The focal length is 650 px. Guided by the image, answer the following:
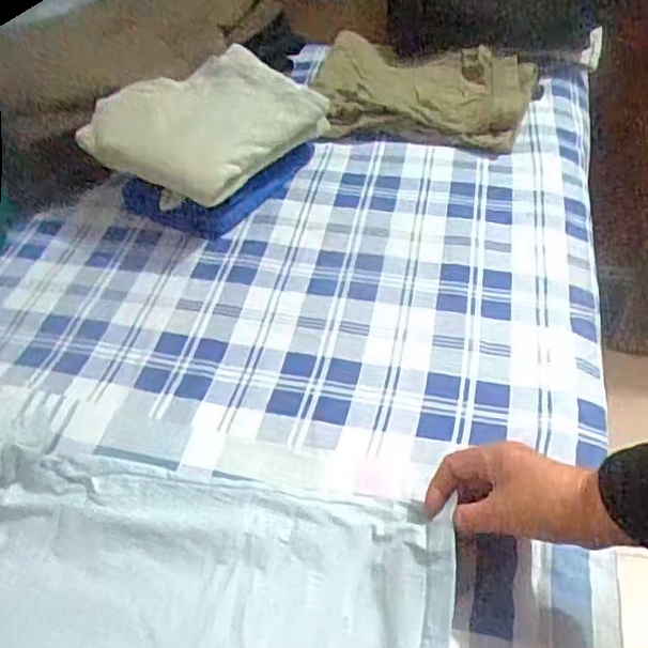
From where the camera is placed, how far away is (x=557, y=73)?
104.0 cm

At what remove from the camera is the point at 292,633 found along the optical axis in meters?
0.464

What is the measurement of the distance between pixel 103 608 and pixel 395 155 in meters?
0.675

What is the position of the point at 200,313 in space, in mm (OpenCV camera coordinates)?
(-140, -12, 732)

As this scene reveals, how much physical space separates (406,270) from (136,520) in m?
0.402

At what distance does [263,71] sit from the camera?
0.849 m

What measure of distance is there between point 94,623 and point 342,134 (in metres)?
0.716

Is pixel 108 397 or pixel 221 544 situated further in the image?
pixel 108 397

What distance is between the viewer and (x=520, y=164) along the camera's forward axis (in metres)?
0.881

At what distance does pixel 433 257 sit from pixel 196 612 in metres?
0.469

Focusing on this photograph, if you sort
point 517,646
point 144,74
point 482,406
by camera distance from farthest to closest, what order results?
point 144,74 > point 482,406 > point 517,646

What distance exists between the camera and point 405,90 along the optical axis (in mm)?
965

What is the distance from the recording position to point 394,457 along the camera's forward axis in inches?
22.68

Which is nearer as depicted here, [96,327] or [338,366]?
[338,366]

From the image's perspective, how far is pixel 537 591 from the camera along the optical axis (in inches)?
19.72

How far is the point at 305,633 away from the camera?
1.521 ft

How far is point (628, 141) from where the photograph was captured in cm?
116.9

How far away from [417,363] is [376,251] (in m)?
0.181

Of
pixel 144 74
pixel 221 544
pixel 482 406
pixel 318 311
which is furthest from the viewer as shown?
pixel 144 74

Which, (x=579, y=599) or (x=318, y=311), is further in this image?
(x=318, y=311)

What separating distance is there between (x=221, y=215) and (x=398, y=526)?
1.507ft

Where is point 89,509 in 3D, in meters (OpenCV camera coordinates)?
(-0.201, 0.159, 0.553)

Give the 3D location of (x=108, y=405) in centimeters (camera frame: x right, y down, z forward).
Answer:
(-21.8, 8.3, 65.5)
